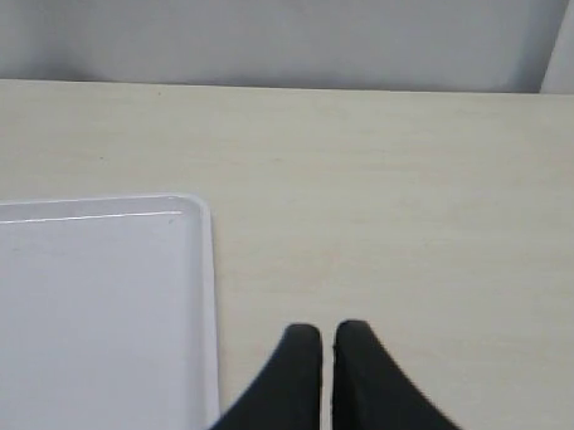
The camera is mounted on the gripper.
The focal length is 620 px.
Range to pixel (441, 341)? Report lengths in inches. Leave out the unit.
15.0
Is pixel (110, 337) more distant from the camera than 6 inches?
yes
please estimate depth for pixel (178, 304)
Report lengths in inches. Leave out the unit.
16.0
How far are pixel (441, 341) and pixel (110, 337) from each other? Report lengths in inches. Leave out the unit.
8.0
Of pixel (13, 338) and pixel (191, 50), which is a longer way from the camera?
pixel (191, 50)
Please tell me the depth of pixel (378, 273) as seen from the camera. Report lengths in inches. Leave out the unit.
17.1
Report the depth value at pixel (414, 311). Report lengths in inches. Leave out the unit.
15.9
